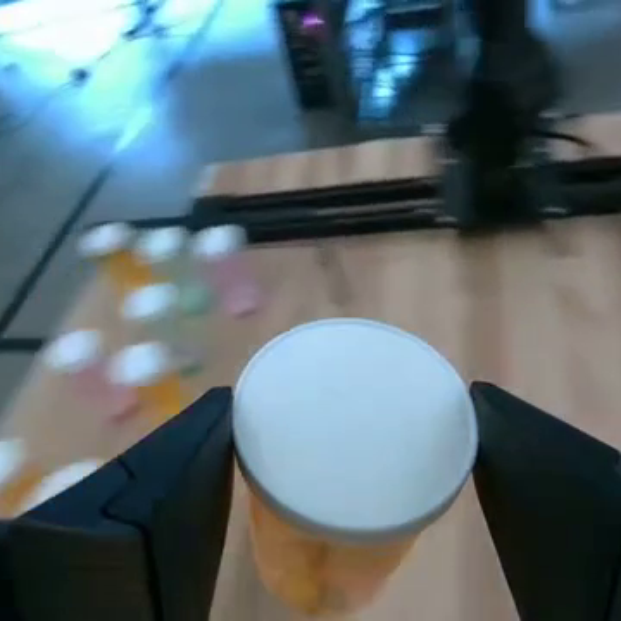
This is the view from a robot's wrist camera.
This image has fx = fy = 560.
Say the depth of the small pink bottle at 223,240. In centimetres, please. ~35.1 centimetres
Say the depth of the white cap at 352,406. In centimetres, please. ~10.0 centimetres
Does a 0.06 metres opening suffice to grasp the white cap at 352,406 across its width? yep
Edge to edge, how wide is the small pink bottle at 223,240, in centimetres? ~2.8 centimetres
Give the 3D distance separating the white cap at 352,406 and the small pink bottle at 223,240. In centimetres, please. ~26.4 centimetres
